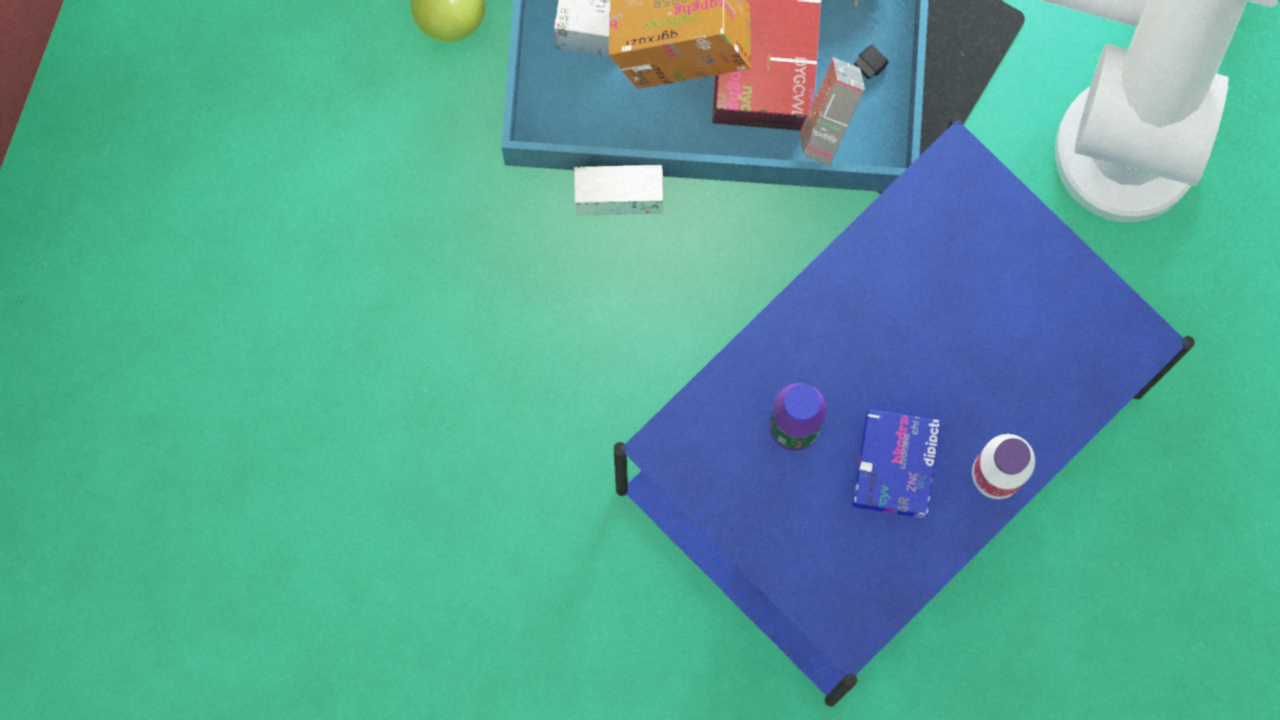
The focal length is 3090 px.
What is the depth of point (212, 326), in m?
3.01
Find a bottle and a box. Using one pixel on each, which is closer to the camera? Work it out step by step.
Bottle: pixel (1003, 466), depth ≈ 258.8 cm
Box: pixel (618, 190), depth ≈ 297.2 cm
Comparison: 258.8 < 297.2
Answer: bottle
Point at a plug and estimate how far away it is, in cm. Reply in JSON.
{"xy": [871, 62], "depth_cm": 303.6}
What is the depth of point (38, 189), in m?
3.04
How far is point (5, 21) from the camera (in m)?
2.90
